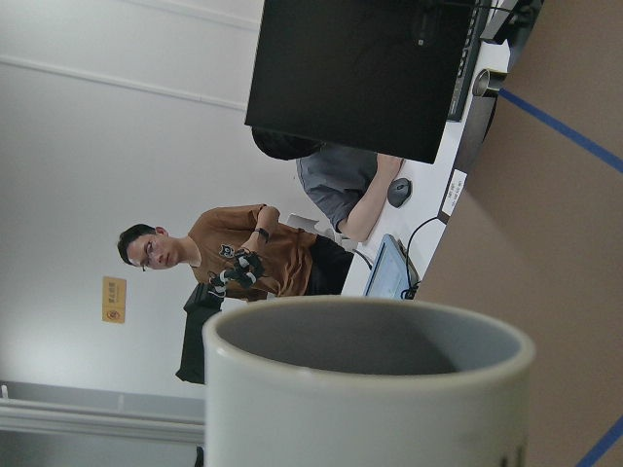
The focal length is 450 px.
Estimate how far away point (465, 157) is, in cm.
77.5
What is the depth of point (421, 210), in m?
1.096
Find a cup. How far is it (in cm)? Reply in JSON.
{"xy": [327, 381], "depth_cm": 8.1}
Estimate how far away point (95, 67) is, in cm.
227.4
